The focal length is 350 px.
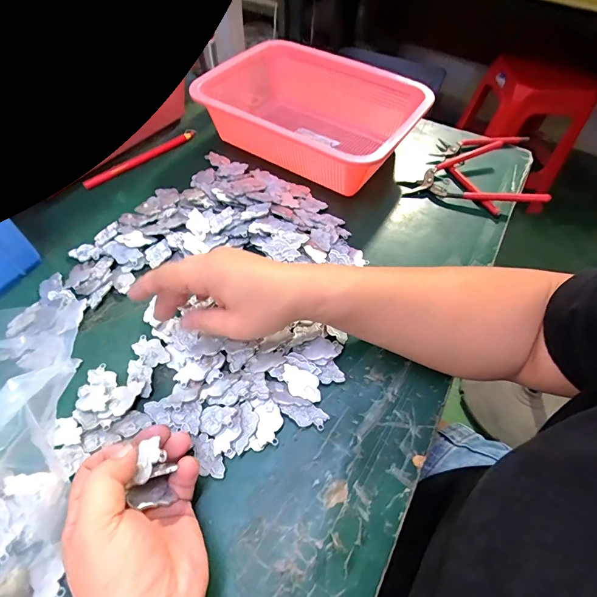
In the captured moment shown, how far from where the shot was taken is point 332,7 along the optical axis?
147.5cm

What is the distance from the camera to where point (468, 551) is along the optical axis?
189 mm

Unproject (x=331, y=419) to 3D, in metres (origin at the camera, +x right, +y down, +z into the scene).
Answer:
(0.026, 0.098, 0.282)

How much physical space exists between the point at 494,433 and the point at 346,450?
0.885 meters

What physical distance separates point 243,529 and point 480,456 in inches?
11.28

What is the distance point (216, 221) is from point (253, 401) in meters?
0.199

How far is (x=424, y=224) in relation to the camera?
40.4 centimetres

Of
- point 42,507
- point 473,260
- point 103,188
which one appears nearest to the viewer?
point 42,507

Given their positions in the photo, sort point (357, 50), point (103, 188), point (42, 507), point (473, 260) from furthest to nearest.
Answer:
1. point (357, 50)
2. point (103, 188)
3. point (473, 260)
4. point (42, 507)

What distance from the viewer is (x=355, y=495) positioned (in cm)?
25.4

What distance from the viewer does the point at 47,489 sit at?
0.240m

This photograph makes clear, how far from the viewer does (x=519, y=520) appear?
0.573ft

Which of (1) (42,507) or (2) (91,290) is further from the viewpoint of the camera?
(2) (91,290)

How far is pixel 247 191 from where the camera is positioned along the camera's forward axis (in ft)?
1.300

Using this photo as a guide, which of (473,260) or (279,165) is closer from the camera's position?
(473,260)

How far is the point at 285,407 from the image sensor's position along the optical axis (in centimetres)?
28.2

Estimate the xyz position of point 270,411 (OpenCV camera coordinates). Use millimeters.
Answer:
(-23, 91, 280)

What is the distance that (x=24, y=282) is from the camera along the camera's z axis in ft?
1.163

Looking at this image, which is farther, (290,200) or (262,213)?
(290,200)

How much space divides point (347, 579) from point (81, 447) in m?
0.212

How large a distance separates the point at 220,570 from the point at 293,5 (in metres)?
1.593

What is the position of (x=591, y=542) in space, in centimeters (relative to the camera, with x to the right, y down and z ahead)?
(12.4, 10.3, 14.8)

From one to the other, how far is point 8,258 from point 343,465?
0.361 metres
